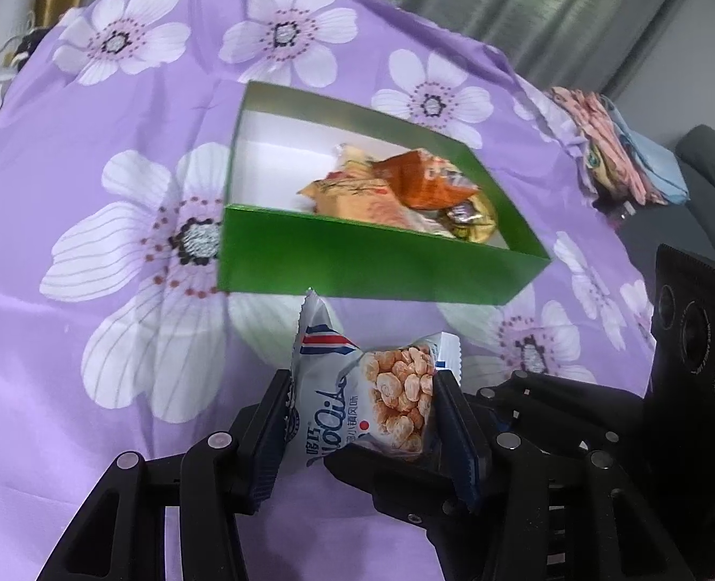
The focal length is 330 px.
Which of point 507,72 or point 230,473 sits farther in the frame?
point 507,72

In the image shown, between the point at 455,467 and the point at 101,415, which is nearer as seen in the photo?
the point at 455,467

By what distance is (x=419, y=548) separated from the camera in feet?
0.450

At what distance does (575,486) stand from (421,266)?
0.176m

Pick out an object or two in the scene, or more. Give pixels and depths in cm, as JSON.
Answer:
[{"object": "open green box", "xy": [385, 264], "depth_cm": 21.1}, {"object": "white snack packet", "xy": [369, 397], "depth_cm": 9.5}]

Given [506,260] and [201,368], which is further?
[506,260]

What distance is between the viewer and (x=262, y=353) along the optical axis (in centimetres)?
18.5

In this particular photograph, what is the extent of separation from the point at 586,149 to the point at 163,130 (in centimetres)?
85.0

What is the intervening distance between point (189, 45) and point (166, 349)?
505 millimetres

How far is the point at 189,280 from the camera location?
0.192 m

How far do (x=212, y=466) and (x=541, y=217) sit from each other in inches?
24.18

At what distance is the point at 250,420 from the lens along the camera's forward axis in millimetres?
88

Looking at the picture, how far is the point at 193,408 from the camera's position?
0.476 feet

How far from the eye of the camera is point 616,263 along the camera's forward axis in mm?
623

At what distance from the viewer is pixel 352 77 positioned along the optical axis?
479mm

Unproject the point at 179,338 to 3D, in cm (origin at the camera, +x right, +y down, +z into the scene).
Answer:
(-10.1, 2.7, 16.7)

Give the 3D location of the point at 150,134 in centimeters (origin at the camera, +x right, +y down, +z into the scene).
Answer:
(-19.9, -14.9, 24.5)

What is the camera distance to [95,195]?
0.186 metres
